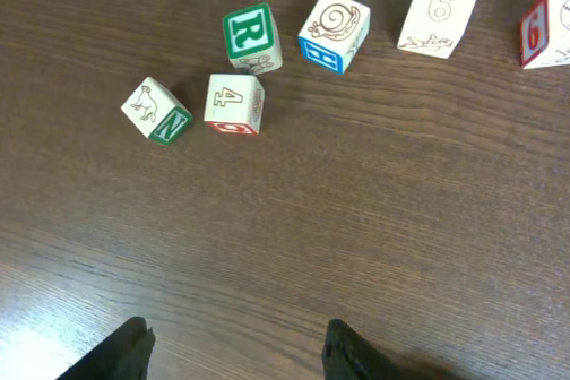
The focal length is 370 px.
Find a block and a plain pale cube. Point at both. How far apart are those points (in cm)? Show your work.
Block: at (153, 108), depth ≈ 24.3 cm
Plain pale cube: at (437, 17), depth ≈ 19.8 cm
Offset in the image plane ≈ 16.8 cm
Depth offset = 24.3 − 19.8 = 4.5 cm
Straight-line distance = √(offset in the image plane² + depth offset²) = √(16.8² + 4.5²) = 17.4 cm
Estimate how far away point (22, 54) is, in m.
0.32
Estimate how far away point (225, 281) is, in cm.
25.5
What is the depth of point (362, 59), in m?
0.24
